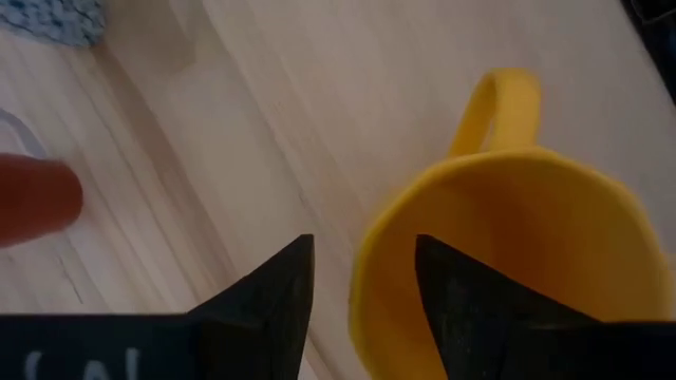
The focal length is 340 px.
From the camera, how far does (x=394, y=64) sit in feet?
1.092

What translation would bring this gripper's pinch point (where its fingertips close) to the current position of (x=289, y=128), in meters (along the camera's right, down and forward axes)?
(-0.060, -0.084, 0.230)

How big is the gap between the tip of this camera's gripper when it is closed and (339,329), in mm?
268

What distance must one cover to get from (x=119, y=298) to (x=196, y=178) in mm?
152

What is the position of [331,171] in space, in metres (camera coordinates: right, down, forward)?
(-0.009, -0.022, 0.340)

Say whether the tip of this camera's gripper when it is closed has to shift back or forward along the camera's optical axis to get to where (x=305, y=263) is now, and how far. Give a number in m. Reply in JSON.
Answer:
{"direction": "back", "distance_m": 0.024}

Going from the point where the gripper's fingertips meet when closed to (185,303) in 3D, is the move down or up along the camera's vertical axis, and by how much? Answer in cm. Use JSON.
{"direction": "down", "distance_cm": 9.5}

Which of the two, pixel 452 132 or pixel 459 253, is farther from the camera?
pixel 452 132

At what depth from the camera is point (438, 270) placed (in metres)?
0.088

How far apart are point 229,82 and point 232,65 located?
0.017 metres

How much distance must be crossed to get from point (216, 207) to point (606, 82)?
0.401 m

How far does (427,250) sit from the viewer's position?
0.317 feet

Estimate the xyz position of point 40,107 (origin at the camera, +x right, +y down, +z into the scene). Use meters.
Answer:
(-0.308, -0.089, 0.348)

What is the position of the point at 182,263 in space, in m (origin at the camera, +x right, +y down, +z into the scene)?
(-0.163, 0.072, 0.351)

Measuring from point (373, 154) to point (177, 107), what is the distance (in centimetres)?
20.2

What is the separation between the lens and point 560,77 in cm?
32.7

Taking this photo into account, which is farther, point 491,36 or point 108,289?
point 108,289

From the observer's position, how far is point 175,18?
13.31 inches

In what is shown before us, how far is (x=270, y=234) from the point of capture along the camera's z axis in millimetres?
346

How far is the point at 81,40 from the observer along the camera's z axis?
0.324m

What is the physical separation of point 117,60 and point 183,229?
183mm

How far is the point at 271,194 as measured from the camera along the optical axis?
34.4 cm

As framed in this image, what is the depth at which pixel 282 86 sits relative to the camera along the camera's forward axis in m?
0.338

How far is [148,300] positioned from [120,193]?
114mm

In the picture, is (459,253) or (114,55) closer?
(459,253)
